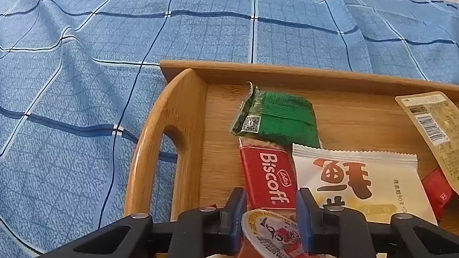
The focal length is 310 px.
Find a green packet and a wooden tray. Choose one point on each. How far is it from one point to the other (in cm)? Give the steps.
Green packet: at (280, 118), depth ≈ 21.9 cm
Wooden tray: at (357, 112), depth ≈ 26.6 cm
Difference across the image ≈ 6.8 cm
Depth difference = 26.6 - 21.9 = 4.7 cm
Straight-line distance = √(difference across the image² + depth difference²) = √(6.8² + 4.7²) = 8.3 cm
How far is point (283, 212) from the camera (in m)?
0.171
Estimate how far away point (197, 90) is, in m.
0.241
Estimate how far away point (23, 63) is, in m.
0.253
